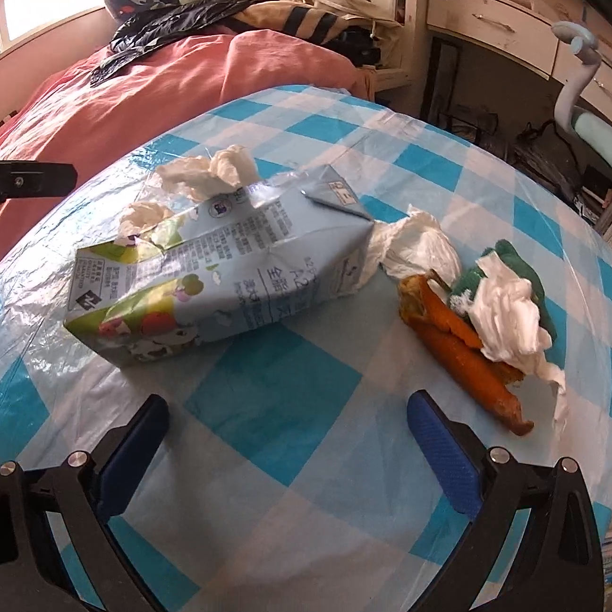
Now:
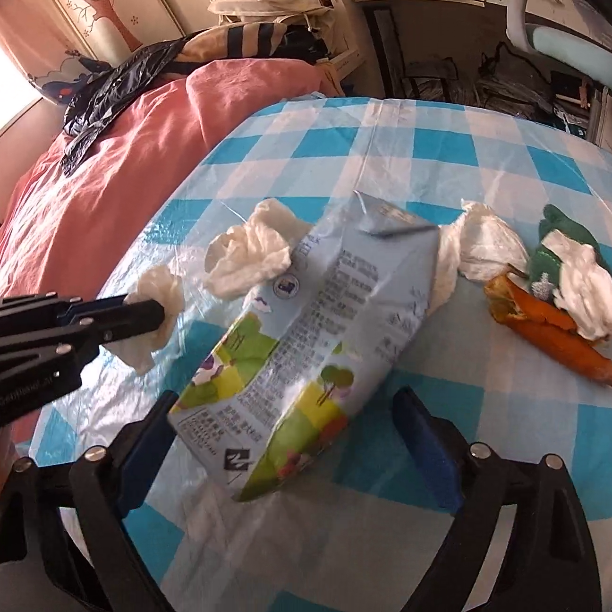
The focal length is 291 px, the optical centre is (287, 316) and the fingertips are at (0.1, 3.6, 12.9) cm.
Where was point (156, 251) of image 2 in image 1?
[132, 172]
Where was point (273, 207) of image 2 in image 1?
[242, 153]
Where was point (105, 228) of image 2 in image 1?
[101, 139]
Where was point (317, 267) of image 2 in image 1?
[250, 205]
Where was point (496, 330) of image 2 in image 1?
[398, 328]
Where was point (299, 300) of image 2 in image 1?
[220, 221]
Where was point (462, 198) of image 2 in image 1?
[412, 205]
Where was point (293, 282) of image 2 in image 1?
[226, 207]
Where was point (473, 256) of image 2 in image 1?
[401, 257]
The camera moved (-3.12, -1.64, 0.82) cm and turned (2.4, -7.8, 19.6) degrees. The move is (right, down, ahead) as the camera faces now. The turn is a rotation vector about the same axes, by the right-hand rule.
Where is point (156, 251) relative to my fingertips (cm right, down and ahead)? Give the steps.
In image 1: (132, 172)
Lens distortion: too large to triangulate
Depth ≈ 22.6 cm
Right of the camera ≈ -11.2 cm
Down from the camera ≈ -5.5 cm
Offset = (right, down, depth) - fingertips = (-11.2, -5.5, 22.6) - (0.1, 3.6, 12.9) = (-11.3, -9.1, 9.7) cm
Would the fingertips close on that exact spot? no
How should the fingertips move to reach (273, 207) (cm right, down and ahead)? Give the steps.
In image 1: (242, 153)
Lens distortion: too large to triangulate
Depth ≈ 14.5 cm
Right of the camera ≈ -0.7 cm
Down from the camera ≈ -5.7 cm
Offset = (right, down, depth) - fingertips = (-0.7, -5.7, 14.5) - (0.1, 3.6, 12.9) = (-0.8, -9.3, 1.6) cm
Would the fingertips close on that exact spot? no
